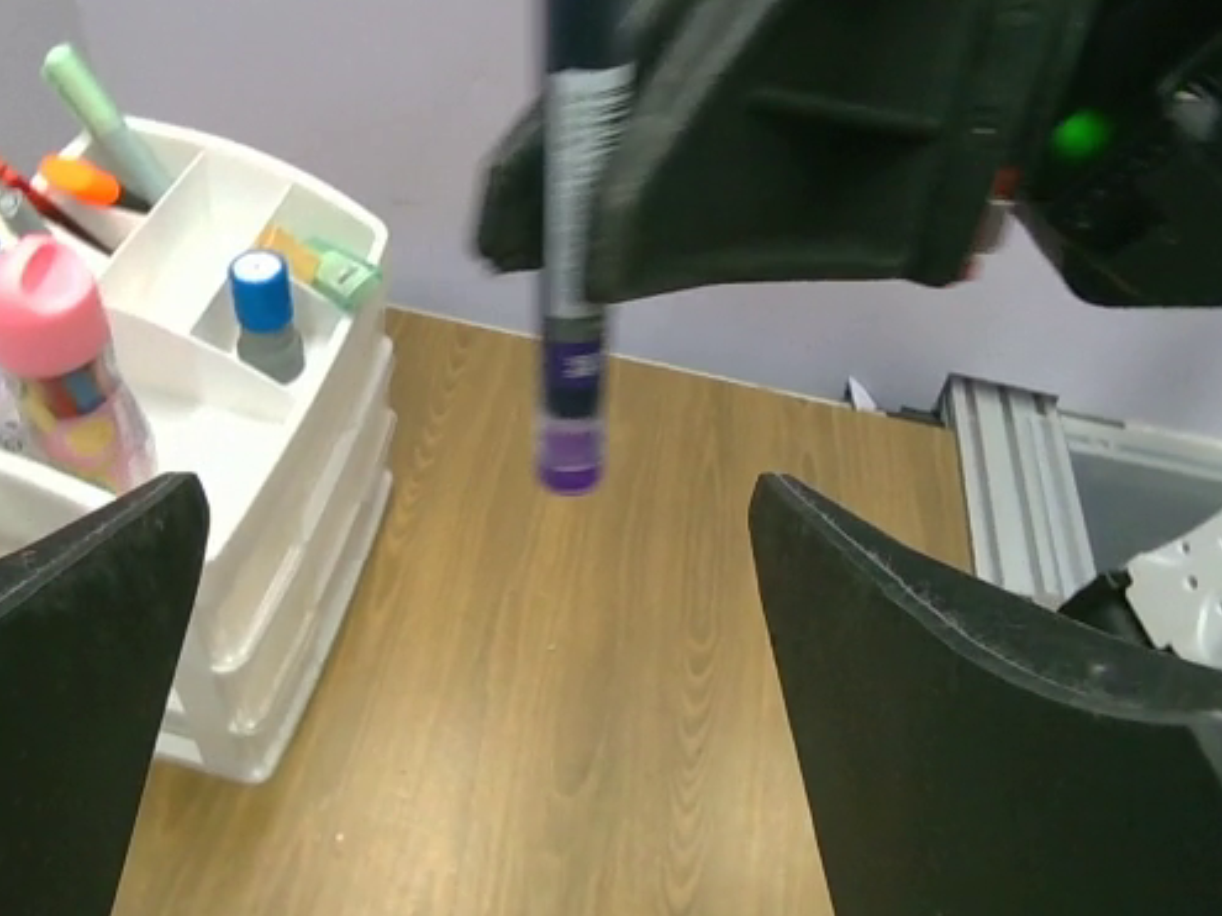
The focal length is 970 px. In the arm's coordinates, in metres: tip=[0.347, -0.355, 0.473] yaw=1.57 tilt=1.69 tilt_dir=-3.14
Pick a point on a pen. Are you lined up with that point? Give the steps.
Pen: at (586, 55)
Where the gripper would land, going straight down: (476, 496)
Error right in the image ≈ 0.008 m
Error up in the image ≈ 0.001 m
Image right, in the arm's axes = (cos(yaw), sin(yaw)) = (cos(1.57), sin(1.57)) = (0.001, 1.000)
Image up, in the arm's axes = (-sin(yaw), cos(yaw)) = (-1.000, 0.001)
Move = error right × image right + error up × image up = 0.008 × (0.001, 1.000) + 0.001 × (-1.000, 0.001) = (-0.001, 0.008) m
Goal = tip + move = (0.347, -0.355) + (-0.001, 0.008) = (0.346, -0.347) m
Length of the move = √((-0.001)² + 0.008²) = 0.008 m
Lined up (within 0.02 m)? 0.008 < 0.02, so yes
